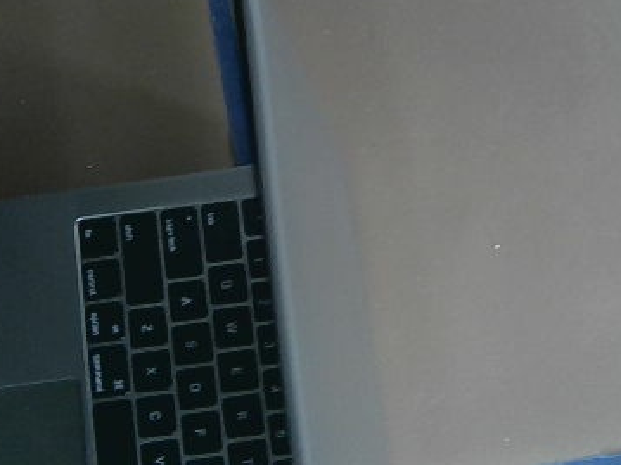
Query: How far is the point at 384,59 located from the point at 260,374, in cm? Leave out the unit.
Result: 15.7
Query: At what distance from the camera does the point at 23,130 appear, in cm? Leave out the unit.
Result: 38.3
Query: i need the depth for the point at 260,374
I need it in cm. Leave out the unit.
Result: 35.6
Query: Say the depth of the point at 384,59. I need it in cm. Leave out the unit.
Result: 37.9
Query: Let me know the depth of the point at 447,225. I need it in cm. Leave out the unit.
Result: 36.7
Query: Compute the depth of the point at 582,260 in camera coordinates. I need it in cm. Leave out the unit.
Result: 36.2
Query: Is the point at 201,37 more than 80 cm from where the picture was taken? (Y/N)
Result: N
